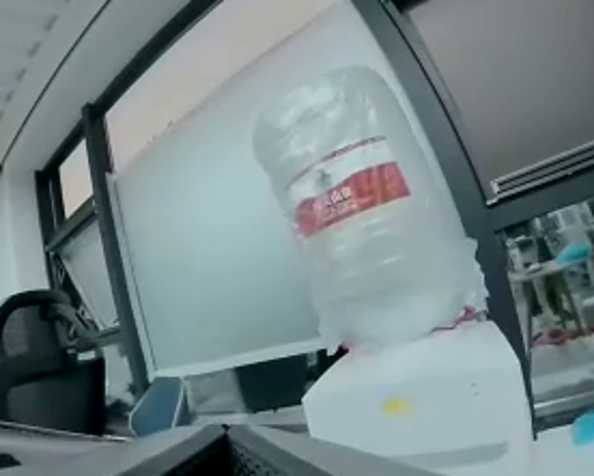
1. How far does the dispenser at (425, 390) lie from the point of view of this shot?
That's 387 millimeters.
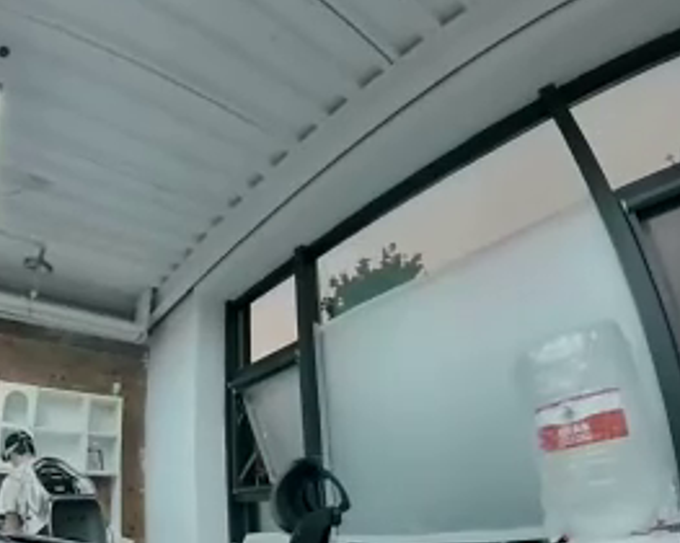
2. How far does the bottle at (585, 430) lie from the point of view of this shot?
That's 646 millimeters.
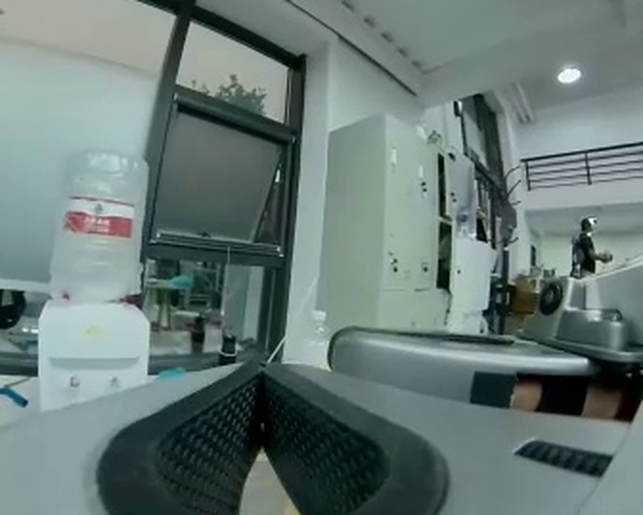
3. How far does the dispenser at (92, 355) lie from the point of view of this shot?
That's 604 millimeters.
